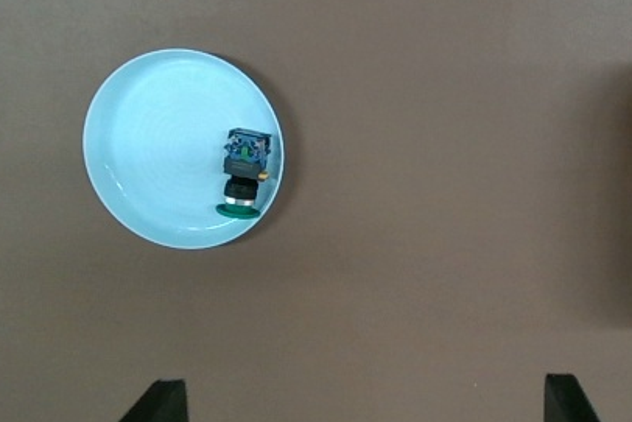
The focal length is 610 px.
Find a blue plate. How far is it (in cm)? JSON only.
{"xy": [153, 137], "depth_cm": 56.4}
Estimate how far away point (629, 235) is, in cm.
56.8
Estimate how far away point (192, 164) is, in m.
0.567
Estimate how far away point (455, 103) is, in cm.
55.1
